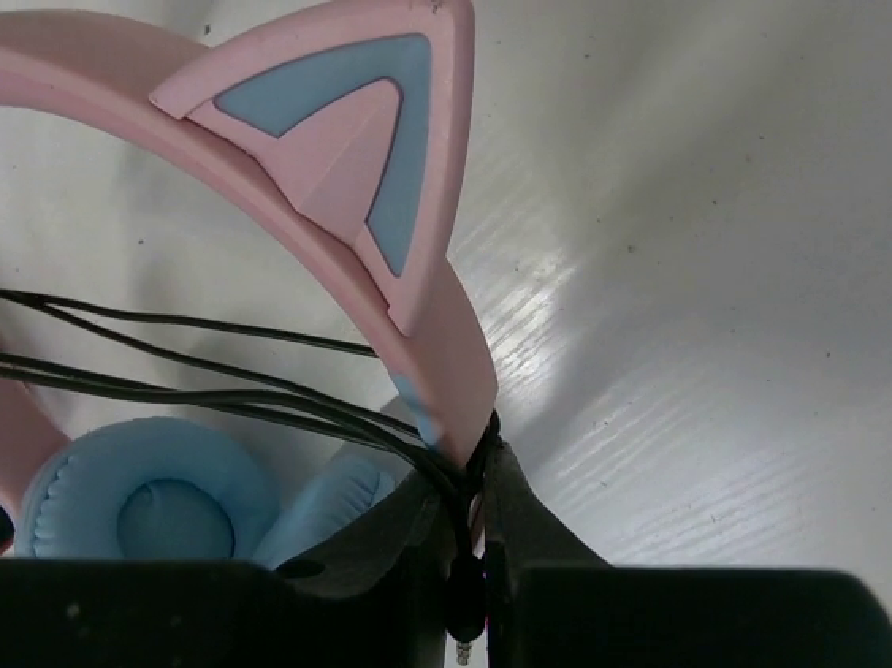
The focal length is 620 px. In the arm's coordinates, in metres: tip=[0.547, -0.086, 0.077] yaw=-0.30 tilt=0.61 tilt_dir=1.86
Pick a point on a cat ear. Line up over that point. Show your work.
Cat ear: at (346, 94)
Where the gripper would land: (538, 379)
Gap right in the picture ≈ 0.002 m
Gap up in the picture ≈ 0.077 m
Picture right, in the arm's axes = (cos(yaw), sin(yaw)) = (cos(-0.30), sin(-0.30)) = (0.955, -0.296)
Picture up, in the arm's axes = (-sin(yaw), cos(yaw)) = (0.296, 0.955)
Move = gap right * picture right + gap up * picture up = 0.002 * (0.955, -0.296) + 0.077 * (0.296, 0.955) = (0.025, 0.073) m
Target = tip + move = (0.547, -0.086) + (0.025, 0.073) = (0.572, -0.013) m
Length of the move = sqrt(0.025^2 + 0.073^2) = 0.077 m
Lined up to begin with (within 0.02 m)? 0.077 >= 0.02, so no
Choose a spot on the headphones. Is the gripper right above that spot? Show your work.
Headphones: at (325, 119)
Where the gripper would land: (538, 379)
Gap right in the picture ≈ -0.001 m
Gap up in the picture ≈ 0.074 m
Picture right, in the arm's axes = (cos(yaw), sin(yaw)) = (cos(-0.30), sin(-0.30)) = (0.955, -0.296)
Picture up, in the arm's axes = (-sin(yaw), cos(yaw)) = (0.296, 0.955)
Move = gap right * picture right + gap up * picture up = -0.001 * (0.955, -0.296) + 0.074 * (0.296, 0.955) = (0.021, 0.071) m
Target = tip + move = (0.547, -0.086) + (0.021, 0.071) = (0.568, -0.015) m
Length of the move = sqrt(0.021^2 + 0.071^2) = 0.074 m
Lined up (within 0.02 m)? 0.074 >= 0.02, so no
